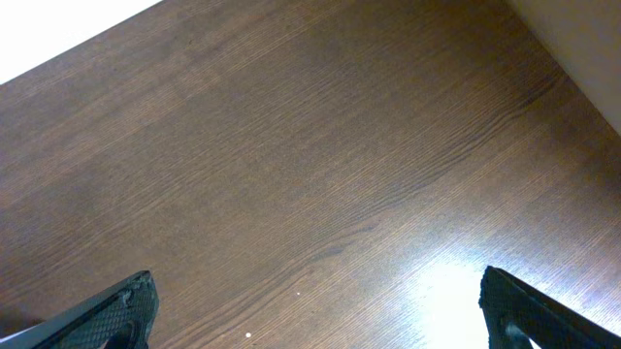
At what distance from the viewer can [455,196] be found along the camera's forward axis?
414 millimetres

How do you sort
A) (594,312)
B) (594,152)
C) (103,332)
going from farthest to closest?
(594,152) → (594,312) → (103,332)

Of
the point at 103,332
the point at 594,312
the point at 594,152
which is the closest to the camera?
the point at 103,332

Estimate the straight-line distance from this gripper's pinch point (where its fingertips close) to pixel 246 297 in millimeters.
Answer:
309

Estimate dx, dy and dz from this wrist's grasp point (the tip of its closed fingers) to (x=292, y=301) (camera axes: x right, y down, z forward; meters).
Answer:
(-0.018, 0.119, 0.281)

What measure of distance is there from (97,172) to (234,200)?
0.174 meters

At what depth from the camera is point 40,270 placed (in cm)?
36.5

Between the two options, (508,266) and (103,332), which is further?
(508,266)

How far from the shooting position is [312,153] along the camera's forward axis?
412 millimetres

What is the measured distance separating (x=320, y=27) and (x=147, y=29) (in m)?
0.241

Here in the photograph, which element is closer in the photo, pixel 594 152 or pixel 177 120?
pixel 177 120

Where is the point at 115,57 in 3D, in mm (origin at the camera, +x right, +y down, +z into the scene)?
(-258, -156, 420)

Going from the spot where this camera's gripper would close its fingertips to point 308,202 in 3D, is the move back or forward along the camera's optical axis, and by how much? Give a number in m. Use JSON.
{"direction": "forward", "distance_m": 0.305}

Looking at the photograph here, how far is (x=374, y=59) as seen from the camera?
0.445m

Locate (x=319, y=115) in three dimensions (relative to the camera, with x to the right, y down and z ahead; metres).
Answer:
(0.016, -0.077, 0.423)

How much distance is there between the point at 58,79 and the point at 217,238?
0.298 m

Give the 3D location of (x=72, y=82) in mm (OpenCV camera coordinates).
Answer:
(-309, -119, 410)

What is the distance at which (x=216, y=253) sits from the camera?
1.250ft

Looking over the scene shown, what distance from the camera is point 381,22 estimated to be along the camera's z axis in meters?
0.457

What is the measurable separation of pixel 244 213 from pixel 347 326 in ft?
0.605

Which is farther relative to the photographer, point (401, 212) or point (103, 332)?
point (401, 212)

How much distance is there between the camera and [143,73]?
16.48 inches

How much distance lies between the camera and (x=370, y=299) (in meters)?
0.382

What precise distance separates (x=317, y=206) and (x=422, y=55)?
26.5cm

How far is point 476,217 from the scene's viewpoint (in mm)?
410

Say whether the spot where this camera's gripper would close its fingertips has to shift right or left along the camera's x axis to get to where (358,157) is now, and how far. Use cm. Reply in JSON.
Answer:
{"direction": "right", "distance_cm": 6.7}

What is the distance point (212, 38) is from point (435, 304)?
0.456 meters
